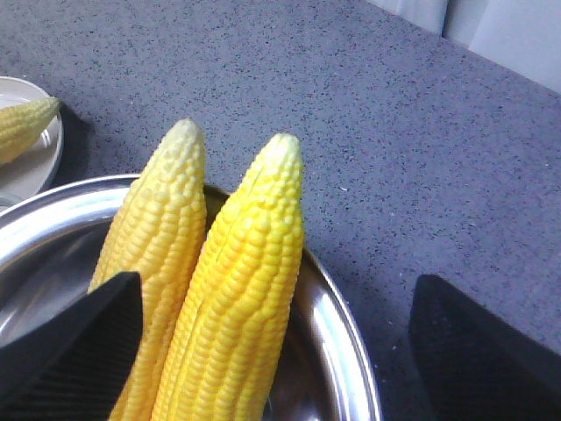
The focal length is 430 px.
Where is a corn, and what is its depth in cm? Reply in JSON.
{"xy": [230, 328], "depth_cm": 17.9}
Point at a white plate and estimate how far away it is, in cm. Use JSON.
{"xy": [28, 175], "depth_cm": 40.0}
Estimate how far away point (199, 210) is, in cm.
20.4
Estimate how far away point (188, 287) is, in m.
0.206
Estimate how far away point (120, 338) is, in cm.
10.4
